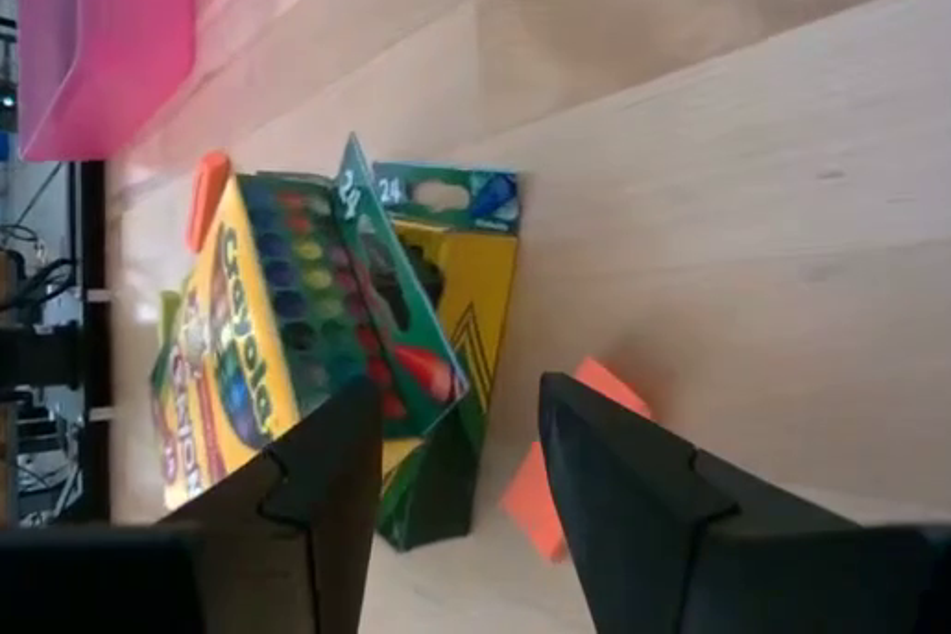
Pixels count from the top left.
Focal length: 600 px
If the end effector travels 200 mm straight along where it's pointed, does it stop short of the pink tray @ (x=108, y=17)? Yes
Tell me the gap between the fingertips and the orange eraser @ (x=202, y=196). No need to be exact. 271 mm from the fingertips.
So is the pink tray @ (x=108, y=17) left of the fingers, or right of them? My answer: left.
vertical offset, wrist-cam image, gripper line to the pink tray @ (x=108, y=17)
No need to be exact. Jog 85 mm up.
